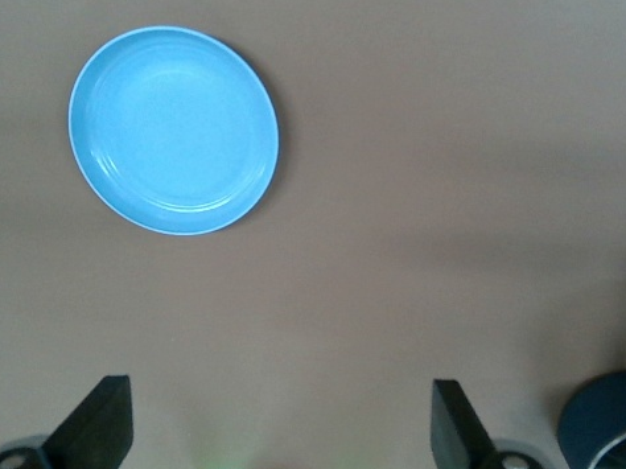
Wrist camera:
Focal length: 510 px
<question>For a two-finger grasp, how wide is the blue plate? Round it. Reply in plain English.</question>
<answer>Measured across, the blue plate comes to 20 cm.</answer>
<question>Guess how far the blue plate is from the lens. Round it. Reply in plain English.</question>
<answer>Measured from the camera, the blue plate is 49 cm away.</answer>
